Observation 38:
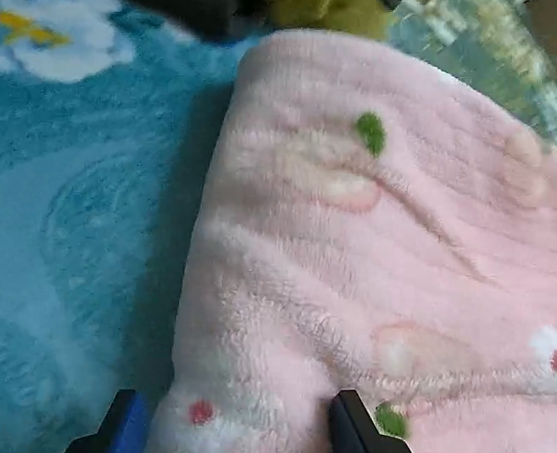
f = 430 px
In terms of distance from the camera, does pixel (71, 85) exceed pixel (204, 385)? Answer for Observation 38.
yes

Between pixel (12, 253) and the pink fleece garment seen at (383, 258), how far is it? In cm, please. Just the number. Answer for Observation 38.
14.6

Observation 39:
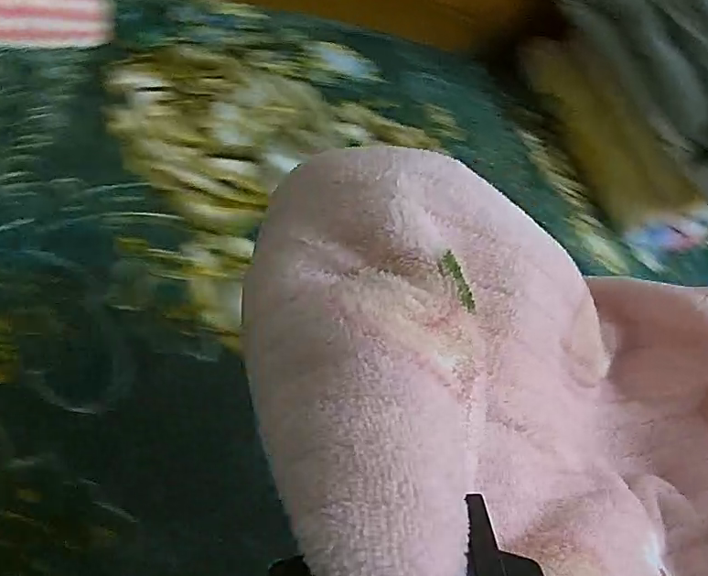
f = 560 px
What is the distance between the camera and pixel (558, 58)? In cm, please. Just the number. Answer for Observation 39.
77.8

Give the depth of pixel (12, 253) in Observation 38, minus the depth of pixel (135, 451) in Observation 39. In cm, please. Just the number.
-10.8

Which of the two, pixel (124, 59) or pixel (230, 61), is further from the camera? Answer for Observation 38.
pixel (230, 61)

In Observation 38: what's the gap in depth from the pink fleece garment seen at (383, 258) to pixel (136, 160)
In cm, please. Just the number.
6.4

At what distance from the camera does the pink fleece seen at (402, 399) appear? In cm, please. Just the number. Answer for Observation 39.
9.9

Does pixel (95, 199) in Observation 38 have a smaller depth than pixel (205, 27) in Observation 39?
yes

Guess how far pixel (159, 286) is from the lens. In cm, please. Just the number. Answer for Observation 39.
32.4

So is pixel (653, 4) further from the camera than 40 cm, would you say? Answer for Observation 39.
yes

